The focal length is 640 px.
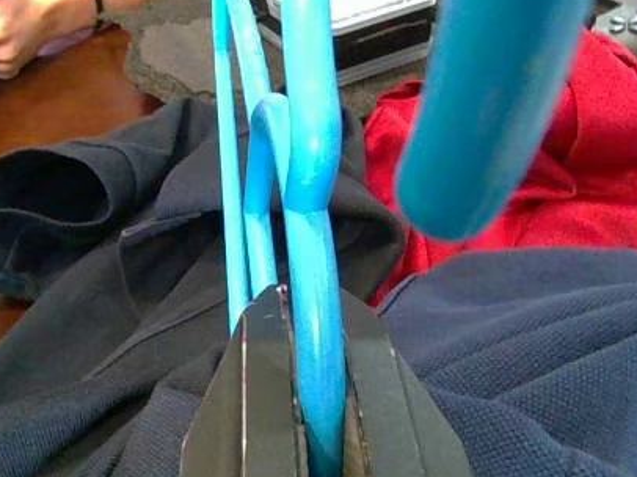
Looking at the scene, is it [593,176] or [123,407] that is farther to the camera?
[593,176]

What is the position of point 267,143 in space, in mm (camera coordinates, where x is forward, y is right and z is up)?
(119, -10, 18)

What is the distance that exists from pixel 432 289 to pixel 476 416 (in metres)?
0.112

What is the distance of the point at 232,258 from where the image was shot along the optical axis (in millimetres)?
163

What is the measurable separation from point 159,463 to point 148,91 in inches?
13.87

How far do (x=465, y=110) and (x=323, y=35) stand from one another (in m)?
0.029

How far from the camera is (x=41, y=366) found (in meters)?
0.244

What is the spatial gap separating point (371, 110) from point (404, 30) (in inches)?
2.61

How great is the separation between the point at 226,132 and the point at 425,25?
0.912 ft

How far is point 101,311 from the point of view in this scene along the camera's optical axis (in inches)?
9.98

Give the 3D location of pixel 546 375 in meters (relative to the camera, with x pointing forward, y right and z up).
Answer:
(0.159, 0.054, -0.033)

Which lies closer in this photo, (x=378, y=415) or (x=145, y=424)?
(x=378, y=415)

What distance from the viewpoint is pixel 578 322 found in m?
0.174

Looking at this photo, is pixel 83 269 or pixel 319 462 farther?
pixel 83 269

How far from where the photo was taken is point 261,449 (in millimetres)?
69

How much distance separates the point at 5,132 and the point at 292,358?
451 mm

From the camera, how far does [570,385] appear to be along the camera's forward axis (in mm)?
157

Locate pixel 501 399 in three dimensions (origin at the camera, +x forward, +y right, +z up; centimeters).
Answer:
(15.3, 4.2, -3.7)

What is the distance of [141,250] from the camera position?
256mm

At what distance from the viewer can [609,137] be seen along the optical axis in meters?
0.296

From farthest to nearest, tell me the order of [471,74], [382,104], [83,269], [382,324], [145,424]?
1. [382,104]
2. [83,269]
3. [145,424]
4. [382,324]
5. [471,74]

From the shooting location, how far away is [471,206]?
0.224 feet

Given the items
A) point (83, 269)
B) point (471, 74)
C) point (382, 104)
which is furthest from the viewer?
point (382, 104)
